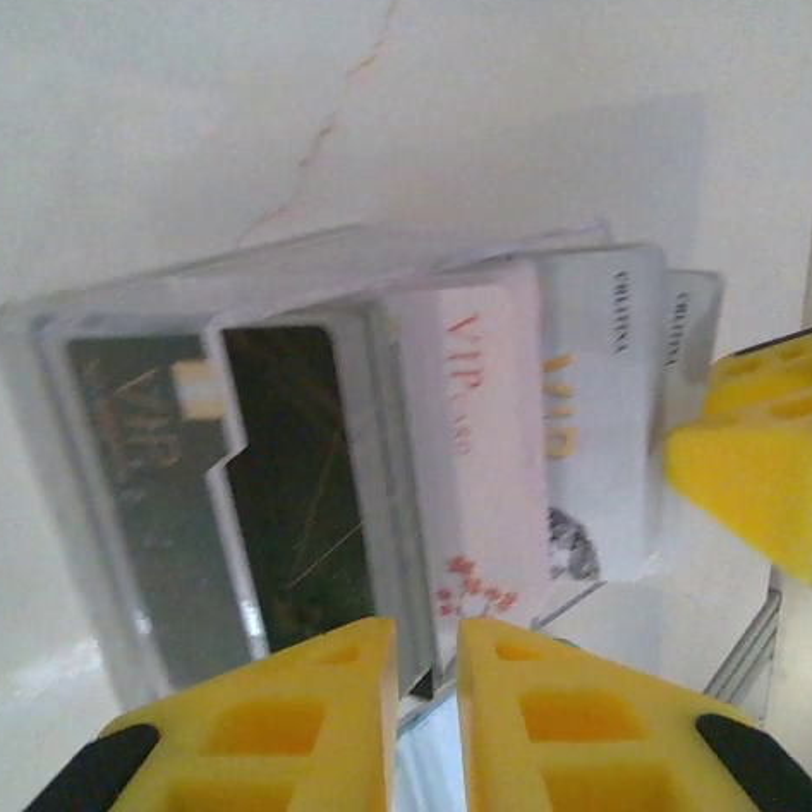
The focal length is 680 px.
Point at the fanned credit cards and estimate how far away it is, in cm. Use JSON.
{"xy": [467, 452], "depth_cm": 14.8}
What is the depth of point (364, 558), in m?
0.13
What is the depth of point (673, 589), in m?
0.44
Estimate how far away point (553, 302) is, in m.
0.15
